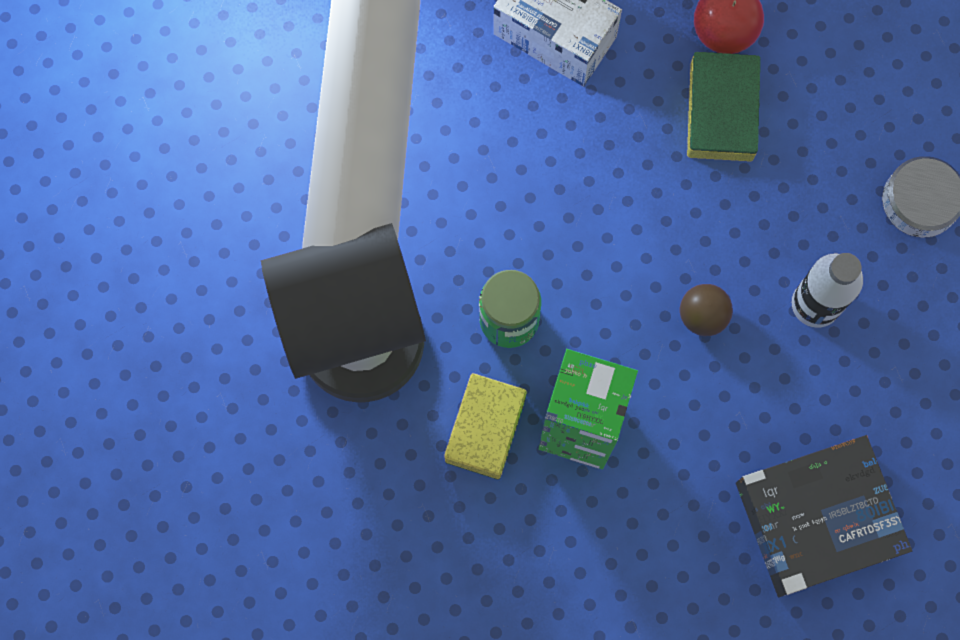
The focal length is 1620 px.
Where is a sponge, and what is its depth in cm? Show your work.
Position in the image: (724, 106)
Opposite edges: (722, 159), (726, 53)
Size in the image = sqrt((726 - 722)^2 + (159 - 53)^2) = 106 px
Real size: about 12.2 cm
Distance from the camera = focal length * real size / size in the image = 1620 * 12.2 / 106 = 186.5 cm
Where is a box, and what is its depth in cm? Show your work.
Position in the image: (823, 516)
Opposite edges: (756, 539), (889, 492)
Size in the image = sqrt((889 - 756)^2 + (539 - 492)^2) = 141 px
Real size: about 14.5 cm
Distance from the camera = focal length * real size / size in the image = 1620 * 14.5 / 141 = 166.6 cm
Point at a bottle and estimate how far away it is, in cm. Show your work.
Position in the image: (828, 289)
Opposite edges: (809, 272), (847, 305)
Size in the image = sqrt((847 - 809)^2 + (305 - 272)^2) = 50 px
Real size: about 5.2 cm
Distance from the camera = focal length * real size / size in the image = 1620 * 5.2 / 50 = 168.5 cm
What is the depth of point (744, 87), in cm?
180.0
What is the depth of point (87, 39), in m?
1.85
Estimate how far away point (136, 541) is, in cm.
172.1
